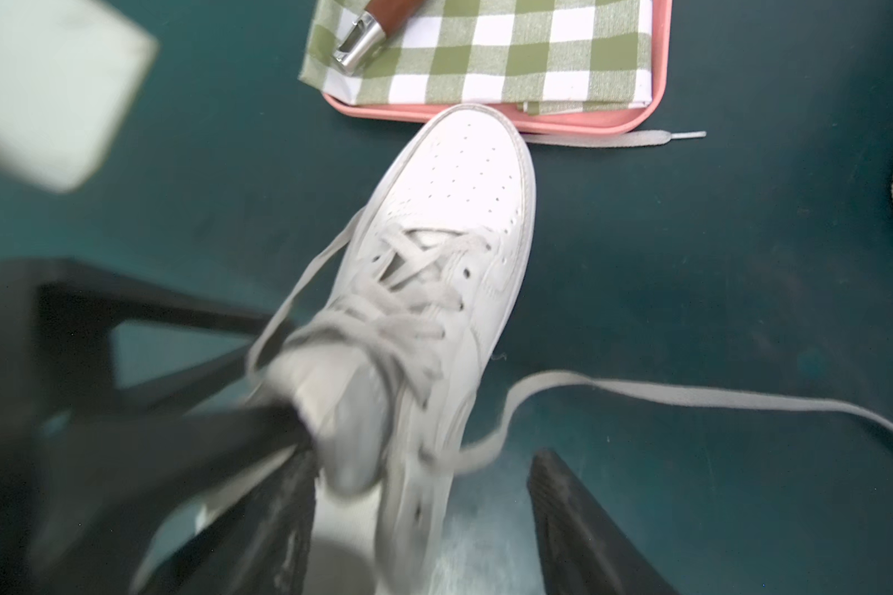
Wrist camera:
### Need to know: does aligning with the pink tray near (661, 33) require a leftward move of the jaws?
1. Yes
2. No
2

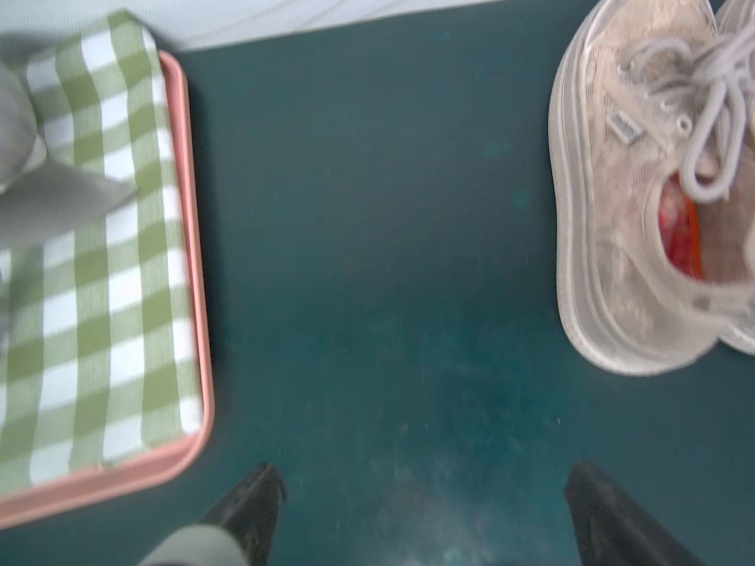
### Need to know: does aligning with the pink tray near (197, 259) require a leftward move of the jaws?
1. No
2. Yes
2

